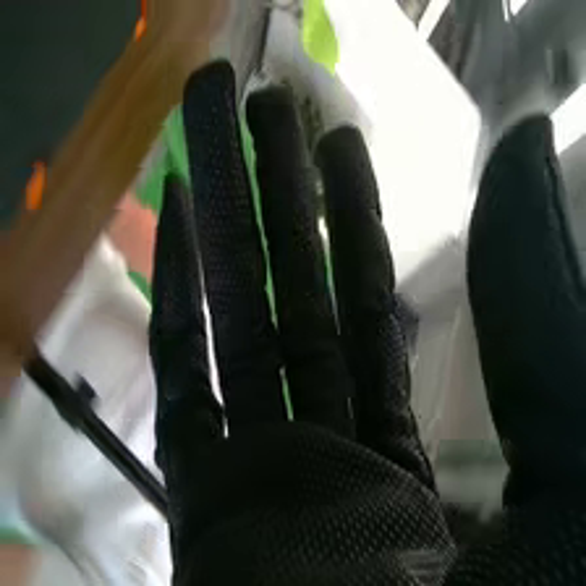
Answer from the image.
Depth-wise, the spot at (103, 487) exceeds the spot at (51, 299) by 25.5 centimetres.
The distance from the camera to the spot at (108, 446) is 39.0 centimetres.
Between the spot at (45, 252) and the spot at (79, 495), the one that lies farther from the camera is the spot at (79, 495).
The 3D distance between the spot at (103, 487) and the spot at (37, 511) comes to 11.4 centimetres.
distance from the spot at (45, 252) to the spot at (108, 446) is roughly 15.5 centimetres
